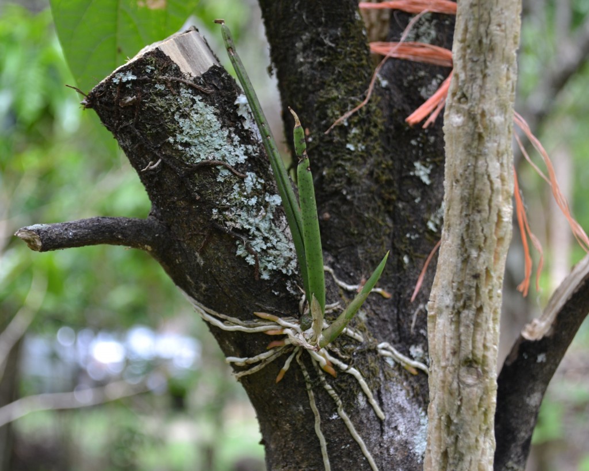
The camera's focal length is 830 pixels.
At what distance from the camera does the spot at (350,260) appear?
A. 0.26 metres
B. 1.07 metres
C. 0.53 metres
D. 2.16 metres
C
Can you tell how far the thin tree branch at (93,233) is from the camera?
A. 0.45 metres
B. 0.87 metres
C. 0.23 metres
A
The spot at (292,65) closer than the spot at (79,229)?
A. Yes
B. No
B
The cut branch stub at (200,172) — depth?
A. 0.47 metres
B. 0.30 metres
C. 0.20 metres
D. 0.13 metres
A
Looking at this photo, what's the depth of the aerial root at (360,382)?
A. 0.48 metres
B. 0.13 metres
C. 0.25 metres
D. 0.94 metres
A
